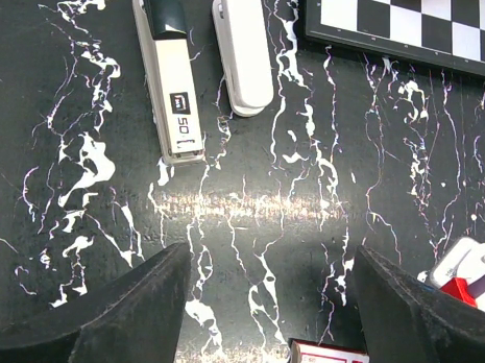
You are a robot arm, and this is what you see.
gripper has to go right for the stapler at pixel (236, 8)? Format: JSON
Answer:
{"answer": false}
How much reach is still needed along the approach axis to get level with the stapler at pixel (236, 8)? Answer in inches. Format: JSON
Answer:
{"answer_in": 9.3}
